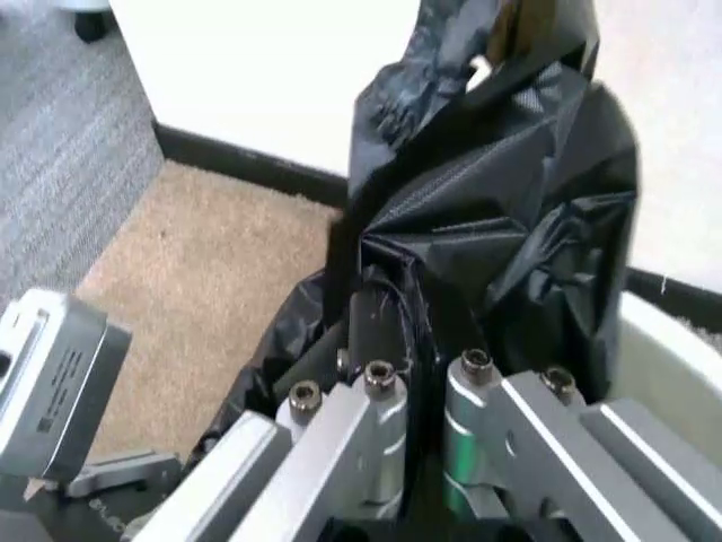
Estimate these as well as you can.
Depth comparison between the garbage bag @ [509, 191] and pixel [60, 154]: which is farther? Pixel [60, 154].
